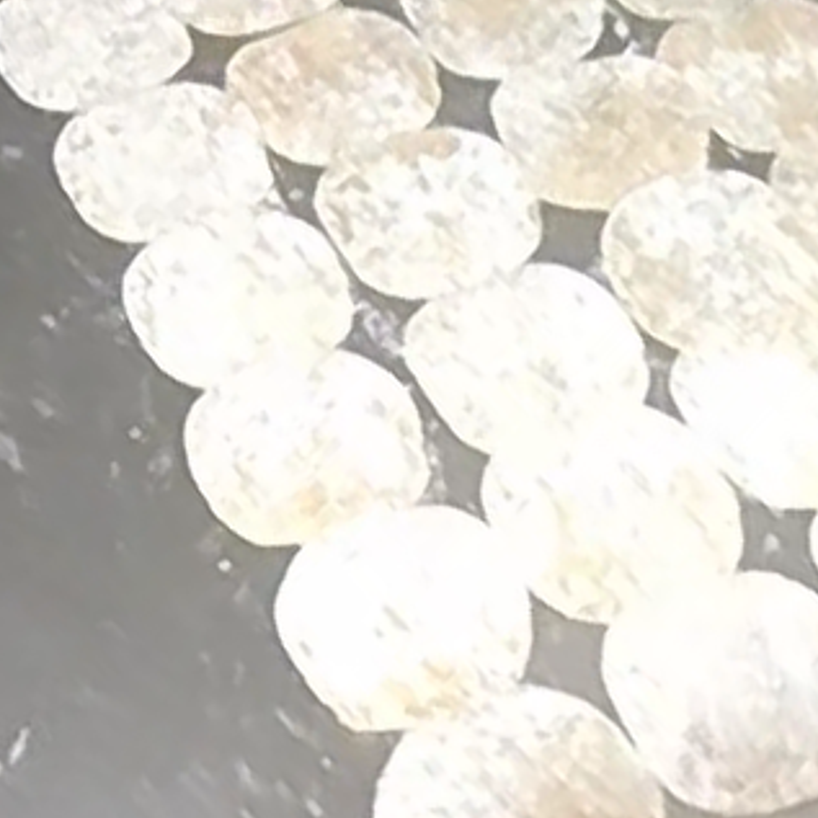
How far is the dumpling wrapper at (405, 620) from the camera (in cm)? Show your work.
Opposite edges: (289, 659), (516, 568)
True size ≈ 8.0 cm
Size in the image = √((516 - 289)² + (659 - 568)²) = 245 px
Focal length ≈ 1670 px
Distance = focal length · true size / size in the image = 1670 · 8.0 / 245 = 54.5 cm
